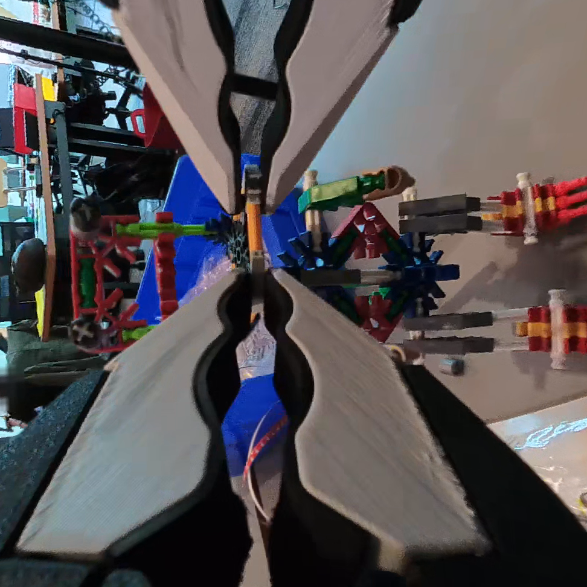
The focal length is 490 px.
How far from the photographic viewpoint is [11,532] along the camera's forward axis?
6.1 cm

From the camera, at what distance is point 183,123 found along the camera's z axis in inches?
4.91

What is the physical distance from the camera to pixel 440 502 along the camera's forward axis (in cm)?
6.9

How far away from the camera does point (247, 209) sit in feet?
0.488

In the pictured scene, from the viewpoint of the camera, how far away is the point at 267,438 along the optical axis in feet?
1.137

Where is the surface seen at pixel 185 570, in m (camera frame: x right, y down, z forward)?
(-0.016, 0.041, 0.067)

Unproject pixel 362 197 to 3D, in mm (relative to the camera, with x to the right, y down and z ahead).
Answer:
(24, -33, 181)

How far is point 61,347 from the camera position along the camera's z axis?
11.635 ft

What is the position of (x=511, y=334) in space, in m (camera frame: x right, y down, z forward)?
(0.111, 0.023, 0.258)

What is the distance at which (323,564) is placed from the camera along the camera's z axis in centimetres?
7.1

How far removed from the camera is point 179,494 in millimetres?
67

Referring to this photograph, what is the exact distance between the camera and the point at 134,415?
0.081m
